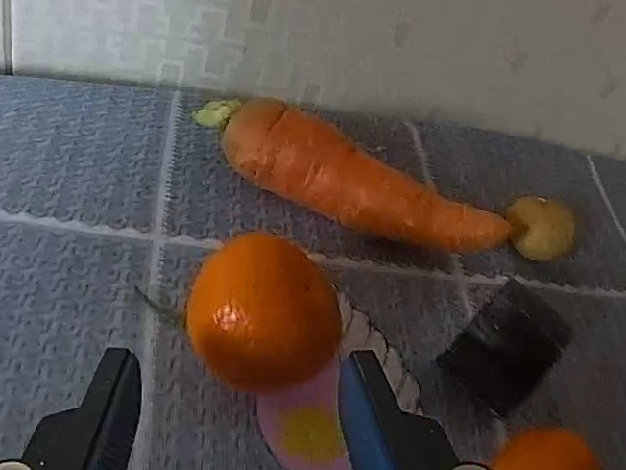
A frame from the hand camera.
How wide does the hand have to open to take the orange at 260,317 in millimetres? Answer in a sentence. My estimate is 37 millimetres.
